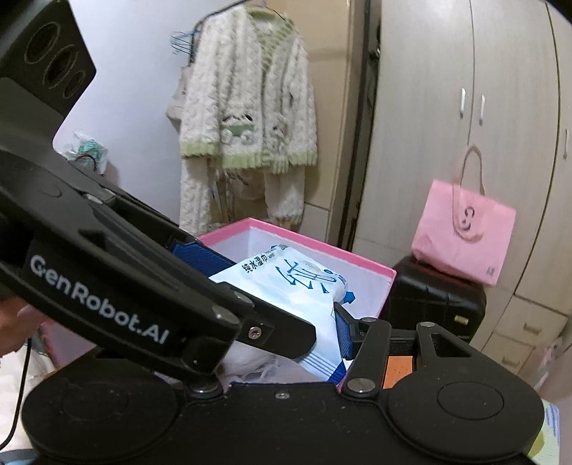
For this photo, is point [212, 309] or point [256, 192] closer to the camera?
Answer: Point [212, 309] is nearer the lens.
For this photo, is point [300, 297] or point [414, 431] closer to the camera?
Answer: Point [414, 431] is nearer the lens.
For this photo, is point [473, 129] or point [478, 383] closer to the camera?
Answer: Point [478, 383] is nearer the lens.
